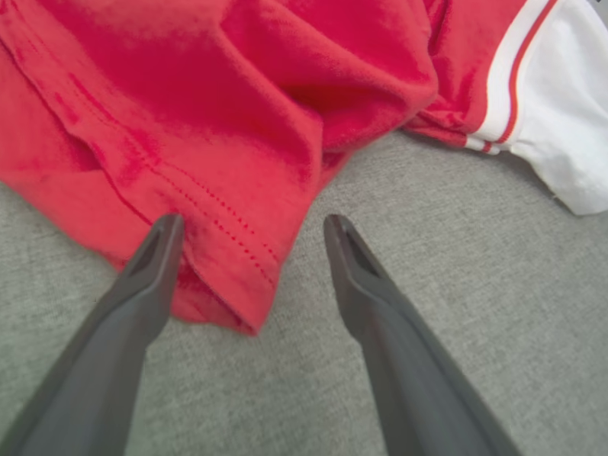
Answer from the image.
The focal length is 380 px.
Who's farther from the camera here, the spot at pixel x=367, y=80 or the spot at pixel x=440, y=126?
the spot at pixel x=440, y=126

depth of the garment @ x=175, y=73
0.105 m

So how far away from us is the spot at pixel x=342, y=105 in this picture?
0.113 m

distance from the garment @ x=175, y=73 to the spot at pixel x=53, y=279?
0.068 m

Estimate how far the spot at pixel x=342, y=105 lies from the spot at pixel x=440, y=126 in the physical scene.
0.069 m

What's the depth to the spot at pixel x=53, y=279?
0.096 m

